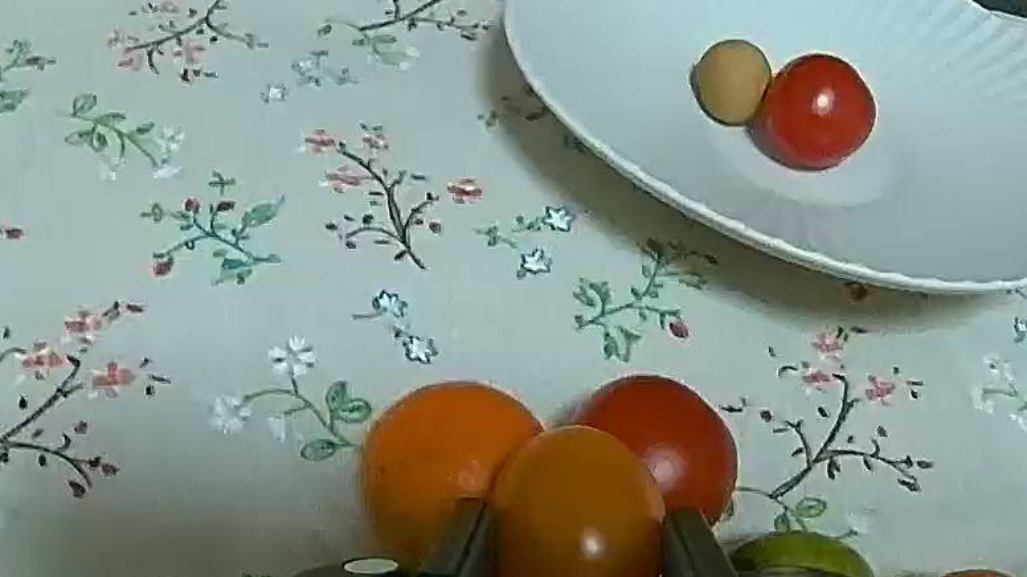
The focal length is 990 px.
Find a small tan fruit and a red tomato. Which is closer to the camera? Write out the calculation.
Small tan fruit: pixel (732, 80), depth ~ 32.6 cm
Red tomato: pixel (672, 441), depth ~ 20.5 cm
Depths: 20.5 < 32.6
Answer: red tomato
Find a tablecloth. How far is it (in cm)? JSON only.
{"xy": [77, 189], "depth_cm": 25.8}
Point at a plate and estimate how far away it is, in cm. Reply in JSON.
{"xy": [950, 216], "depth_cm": 30.6}
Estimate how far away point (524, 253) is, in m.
0.28
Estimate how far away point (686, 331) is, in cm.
26.3
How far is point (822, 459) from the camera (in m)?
0.24
